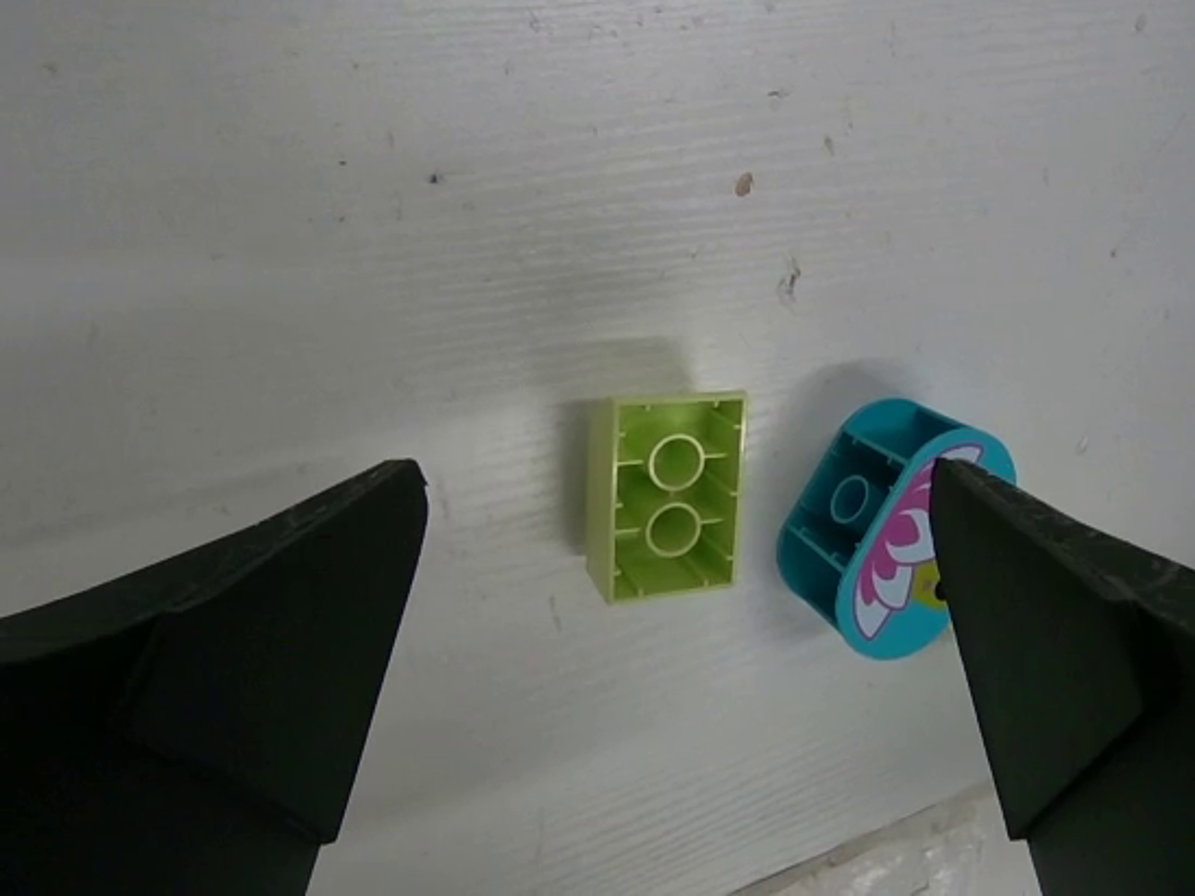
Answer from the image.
Edge to edge, the lime green brick spans 0.03 metres.
The distance between the camera and the table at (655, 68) comes out to 0.19 metres.
